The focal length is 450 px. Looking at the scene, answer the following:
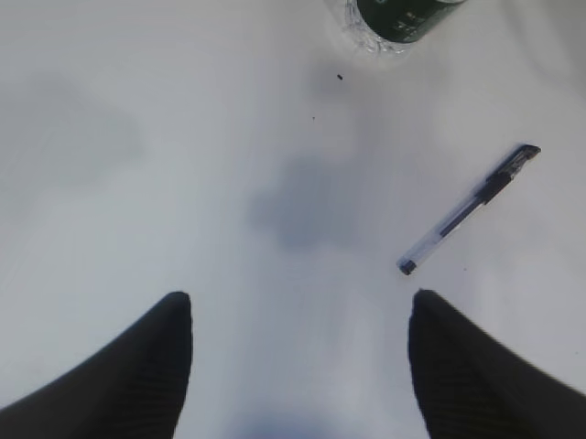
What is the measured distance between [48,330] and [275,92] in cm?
20.2

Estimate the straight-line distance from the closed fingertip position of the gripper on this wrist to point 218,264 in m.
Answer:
0.177

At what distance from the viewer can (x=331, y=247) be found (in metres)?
0.312

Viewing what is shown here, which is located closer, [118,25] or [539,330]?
[118,25]

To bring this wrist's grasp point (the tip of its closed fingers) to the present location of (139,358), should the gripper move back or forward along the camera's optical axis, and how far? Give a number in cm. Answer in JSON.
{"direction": "back", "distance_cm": 3.5}

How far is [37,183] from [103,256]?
56 mm

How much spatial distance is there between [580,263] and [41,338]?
39.4 cm

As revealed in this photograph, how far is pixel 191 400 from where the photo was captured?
280 millimetres

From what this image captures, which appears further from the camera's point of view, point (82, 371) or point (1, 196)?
point (1, 196)

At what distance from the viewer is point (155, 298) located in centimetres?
27.8

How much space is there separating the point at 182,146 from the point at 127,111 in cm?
3.9

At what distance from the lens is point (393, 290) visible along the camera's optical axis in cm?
32.3

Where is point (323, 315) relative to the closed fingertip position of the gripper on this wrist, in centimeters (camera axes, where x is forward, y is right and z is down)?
(18.7, 1.8, 4.4)

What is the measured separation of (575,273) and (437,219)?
0.438ft

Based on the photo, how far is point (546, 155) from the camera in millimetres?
367

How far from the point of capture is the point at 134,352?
0.087 metres

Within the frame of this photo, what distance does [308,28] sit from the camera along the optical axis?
12.51 inches

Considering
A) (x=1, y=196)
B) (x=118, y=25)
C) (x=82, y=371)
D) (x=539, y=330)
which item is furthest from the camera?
(x=539, y=330)

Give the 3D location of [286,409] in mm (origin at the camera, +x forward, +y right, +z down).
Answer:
(296, -5, 134)

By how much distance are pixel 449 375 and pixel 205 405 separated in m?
0.226

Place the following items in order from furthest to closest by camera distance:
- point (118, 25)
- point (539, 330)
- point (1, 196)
point (539, 330) > point (118, 25) > point (1, 196)

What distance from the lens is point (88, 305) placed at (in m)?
0.268

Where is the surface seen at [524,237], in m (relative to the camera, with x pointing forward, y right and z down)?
(0.357, 0.181, 0.026)

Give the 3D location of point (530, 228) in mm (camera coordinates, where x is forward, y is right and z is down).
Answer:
(359, 187, 19)

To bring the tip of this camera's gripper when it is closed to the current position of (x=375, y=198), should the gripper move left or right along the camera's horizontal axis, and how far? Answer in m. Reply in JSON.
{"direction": "right", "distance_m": 0.057}

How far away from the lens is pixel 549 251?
36.2 cm
